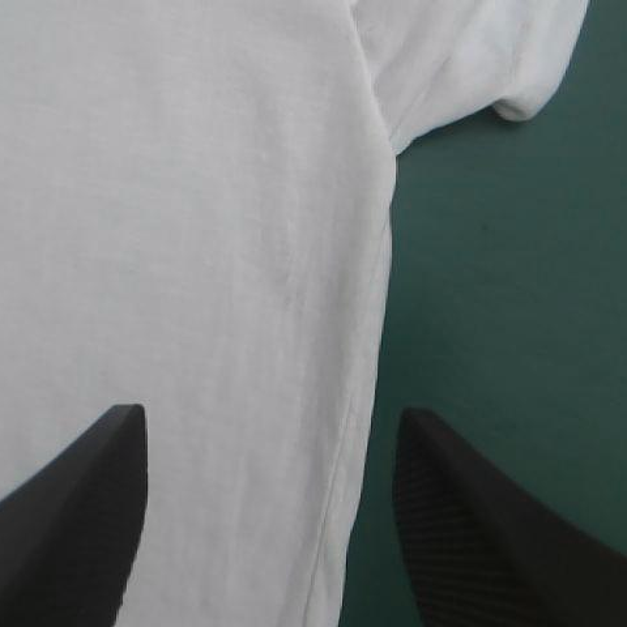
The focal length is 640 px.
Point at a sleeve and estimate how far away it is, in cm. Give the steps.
Pixel: (446, 59)
Edges: (370, 76), (562, 76)
Size in the image = 562 - 370 = 192 px
True size ~ 7.3 cm
Depth = focal length * true size / size in the image = 640 * 7.3 / 192 = 24.3 cm
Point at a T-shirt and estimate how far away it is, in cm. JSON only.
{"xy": [118, 201], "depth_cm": 27.0}
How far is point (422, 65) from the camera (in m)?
0.253
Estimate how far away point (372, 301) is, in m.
0.246
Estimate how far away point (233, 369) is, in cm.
25.5
